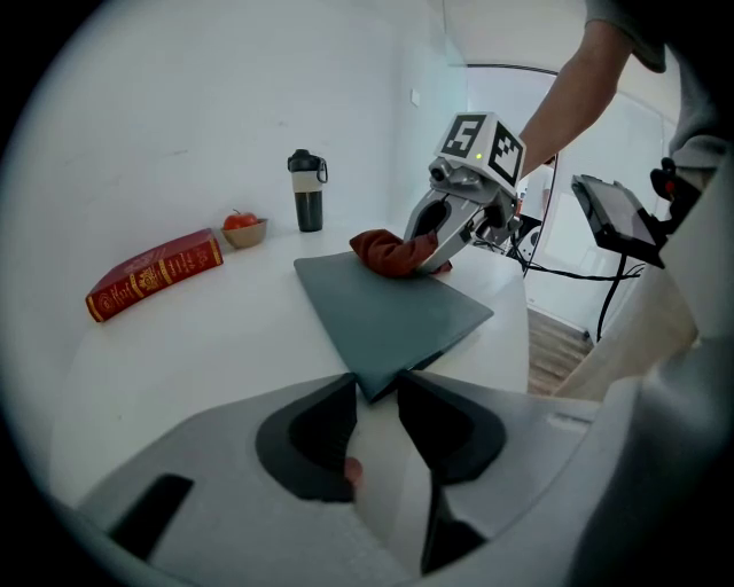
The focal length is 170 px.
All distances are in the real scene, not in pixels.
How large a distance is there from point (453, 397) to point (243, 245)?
45.0 cm

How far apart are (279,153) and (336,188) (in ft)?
0.786

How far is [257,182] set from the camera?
0.380 metres

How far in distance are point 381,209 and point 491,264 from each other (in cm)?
62.7

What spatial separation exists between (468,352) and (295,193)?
0.501 m

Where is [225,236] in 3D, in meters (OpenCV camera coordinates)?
(-0.327, -0.125, 0.314)

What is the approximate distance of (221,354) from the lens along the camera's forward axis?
122 millimetres

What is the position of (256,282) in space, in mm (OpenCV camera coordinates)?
(-165, -14, 224)

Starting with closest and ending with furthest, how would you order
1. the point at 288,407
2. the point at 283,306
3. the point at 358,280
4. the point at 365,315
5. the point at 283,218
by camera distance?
1. the point at 288,407
2. the point at 365,315
3. the point at 283,306
4. the point at 358,280
5. the point at 283,218

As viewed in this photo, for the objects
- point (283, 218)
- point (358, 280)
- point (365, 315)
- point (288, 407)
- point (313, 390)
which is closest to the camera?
point (288, 407)

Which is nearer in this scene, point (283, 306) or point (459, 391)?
point (459, 391)

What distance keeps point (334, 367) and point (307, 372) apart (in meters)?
0.021

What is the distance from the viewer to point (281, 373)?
117mm

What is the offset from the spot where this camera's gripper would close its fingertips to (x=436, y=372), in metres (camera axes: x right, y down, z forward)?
(0.047, 0.013, 0.021)

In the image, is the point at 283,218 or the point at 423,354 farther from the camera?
the point at 283,218

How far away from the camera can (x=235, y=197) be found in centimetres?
35.5

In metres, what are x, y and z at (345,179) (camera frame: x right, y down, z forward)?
(-0.093, -0.430, 0.587)

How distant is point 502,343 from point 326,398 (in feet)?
0.553

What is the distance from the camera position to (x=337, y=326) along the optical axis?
15.1cm

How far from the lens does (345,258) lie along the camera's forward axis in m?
0.263

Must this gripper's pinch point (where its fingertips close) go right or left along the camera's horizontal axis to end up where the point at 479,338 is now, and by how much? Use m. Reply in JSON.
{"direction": "right", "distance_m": 0.100}

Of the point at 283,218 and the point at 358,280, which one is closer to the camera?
the point at 358,280

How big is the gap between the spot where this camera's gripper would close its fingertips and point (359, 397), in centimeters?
3.1

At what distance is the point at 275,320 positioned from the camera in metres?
0.164

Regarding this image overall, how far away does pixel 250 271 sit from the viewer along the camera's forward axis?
25.3 cm

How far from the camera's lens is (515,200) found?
0.463 feet

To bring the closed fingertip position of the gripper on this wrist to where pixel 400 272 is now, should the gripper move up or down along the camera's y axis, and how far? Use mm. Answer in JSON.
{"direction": "up", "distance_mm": 77}
